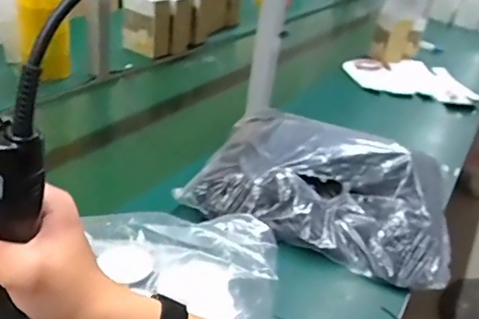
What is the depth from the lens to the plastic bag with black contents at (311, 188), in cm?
86.1
